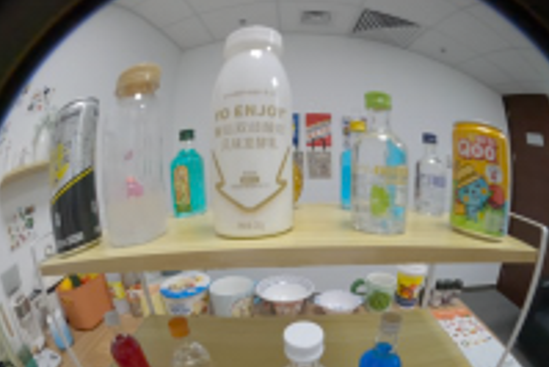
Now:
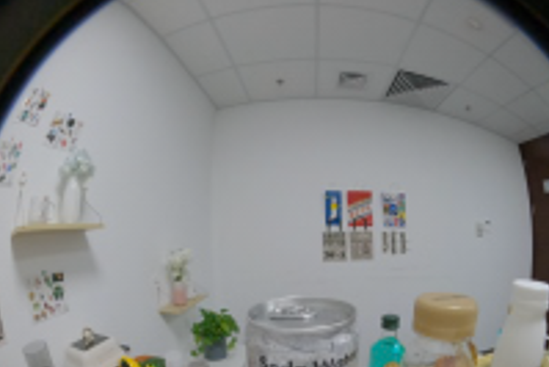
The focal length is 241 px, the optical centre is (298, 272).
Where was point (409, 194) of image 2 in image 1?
[372, 119]
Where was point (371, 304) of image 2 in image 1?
hidden
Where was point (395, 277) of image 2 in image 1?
hidden
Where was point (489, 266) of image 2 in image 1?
hidden
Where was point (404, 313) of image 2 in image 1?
hidden
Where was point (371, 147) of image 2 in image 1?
[333, 74]
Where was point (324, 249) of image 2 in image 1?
hidden
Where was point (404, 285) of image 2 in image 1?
hidden
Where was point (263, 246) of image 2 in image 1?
hidden
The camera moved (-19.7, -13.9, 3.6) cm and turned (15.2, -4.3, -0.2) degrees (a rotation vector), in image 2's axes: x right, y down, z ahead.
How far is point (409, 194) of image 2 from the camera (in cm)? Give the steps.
In image 1: (372, 119)
Lens distortion: too large to triangulate
Depth: about 180.4 cm
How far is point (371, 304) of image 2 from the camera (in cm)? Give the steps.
In image 1: hidden, so can't triangulate
Depth: about 193.4 cm
